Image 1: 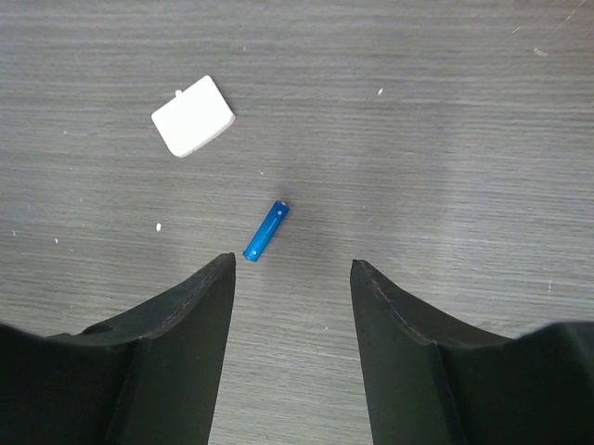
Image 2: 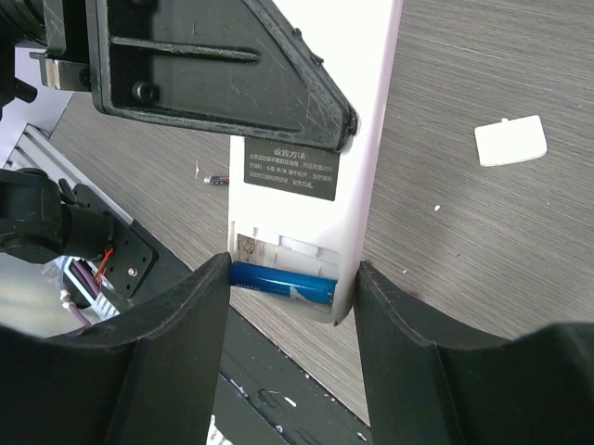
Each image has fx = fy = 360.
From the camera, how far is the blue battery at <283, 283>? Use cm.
around 13.4 centimetres

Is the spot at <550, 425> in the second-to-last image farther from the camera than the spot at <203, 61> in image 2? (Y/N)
N

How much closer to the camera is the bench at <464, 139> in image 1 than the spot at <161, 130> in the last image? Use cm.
25.6 centimetres

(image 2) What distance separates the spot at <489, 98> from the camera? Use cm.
around 31.2 centimetres

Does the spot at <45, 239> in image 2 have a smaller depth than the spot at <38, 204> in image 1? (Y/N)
N

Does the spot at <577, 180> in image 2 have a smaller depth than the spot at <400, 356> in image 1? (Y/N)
N

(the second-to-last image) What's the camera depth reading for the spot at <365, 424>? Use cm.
around 24.3 centimetres

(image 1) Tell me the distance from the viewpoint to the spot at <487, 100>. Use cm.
around 22.0 centimetres

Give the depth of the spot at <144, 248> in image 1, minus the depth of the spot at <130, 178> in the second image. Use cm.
-23.4 centimetres

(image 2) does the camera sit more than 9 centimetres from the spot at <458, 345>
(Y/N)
N

